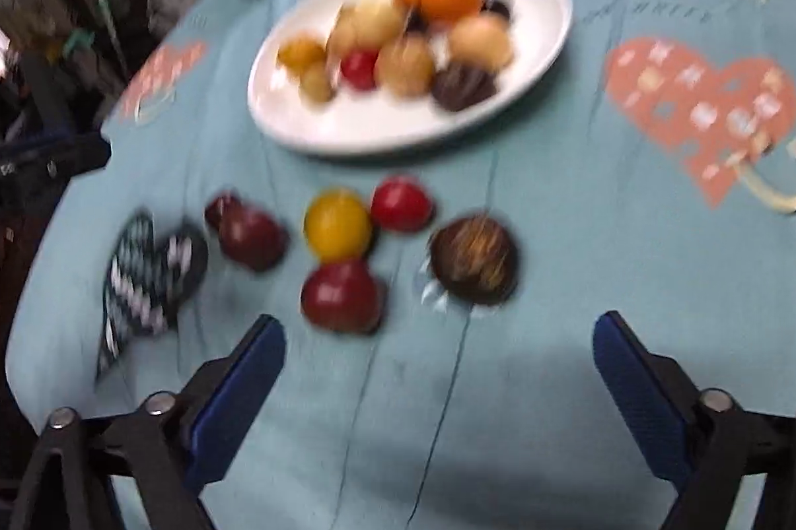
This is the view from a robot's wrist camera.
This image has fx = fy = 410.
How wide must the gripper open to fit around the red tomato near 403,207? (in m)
Roughly 0.032 m.

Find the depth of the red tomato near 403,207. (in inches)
About 8.2 in.

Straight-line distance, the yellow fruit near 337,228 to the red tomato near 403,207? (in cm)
That's roughly 3.6 cm.

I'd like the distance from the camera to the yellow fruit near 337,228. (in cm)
20.0 cm from the camera.

